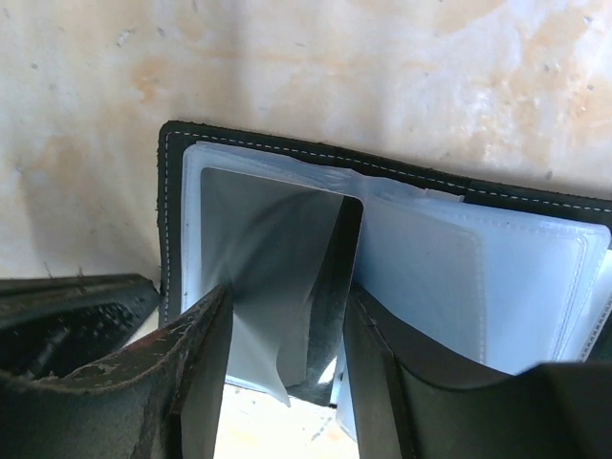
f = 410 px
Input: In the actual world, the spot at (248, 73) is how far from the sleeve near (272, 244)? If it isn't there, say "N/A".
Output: Around 5.6 centimetres, point to point.
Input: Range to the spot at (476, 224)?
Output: I'd estimate 12.3 centimetres.
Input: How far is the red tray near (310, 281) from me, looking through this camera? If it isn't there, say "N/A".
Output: N/A
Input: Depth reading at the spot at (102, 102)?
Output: Approximately 14.1 centimetres.
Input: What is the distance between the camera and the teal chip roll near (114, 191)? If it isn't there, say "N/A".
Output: N/A
